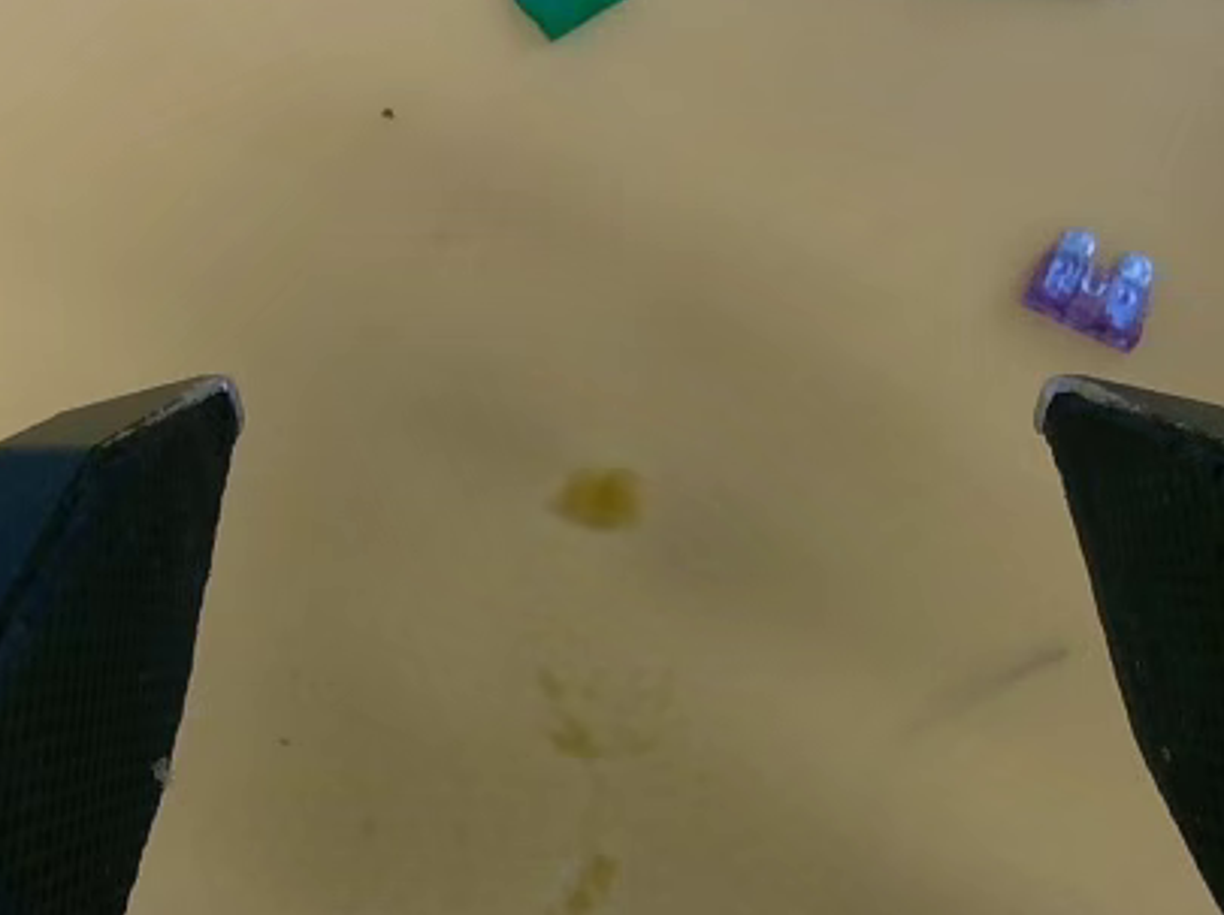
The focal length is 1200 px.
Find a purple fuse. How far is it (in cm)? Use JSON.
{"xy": [1092, 300], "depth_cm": 18.2}
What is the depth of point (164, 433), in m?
0.085
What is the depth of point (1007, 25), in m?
0.215
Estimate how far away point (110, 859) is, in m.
0.074
